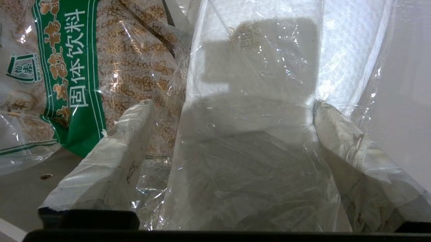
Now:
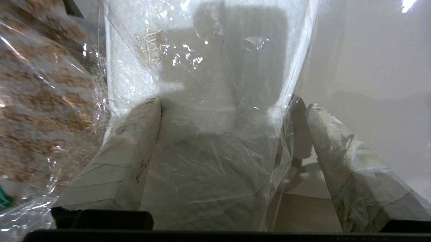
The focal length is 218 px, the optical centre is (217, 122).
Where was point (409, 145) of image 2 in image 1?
[421, 176]
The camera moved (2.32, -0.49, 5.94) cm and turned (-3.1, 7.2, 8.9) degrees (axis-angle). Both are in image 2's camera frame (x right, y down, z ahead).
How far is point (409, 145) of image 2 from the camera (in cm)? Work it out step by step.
In image 1: (421, 176)
Lens distortion: small
Without the rotation = (421, 176) rotated by (3.1, -7.2, -8.9) degrees = (378, 132)
Disparity in x = 378 - 409 = -31 px
Pixels from centre = 378 - 217 = 161 px
Depth = (focal length * move right - pixels from centre * move ahead) / disparity = (218 * 2.32 - 161 * 5.94) / (-31) = (505.76 - 956.34) / (-31) = -450.58 / (-31) = 14.5 cm
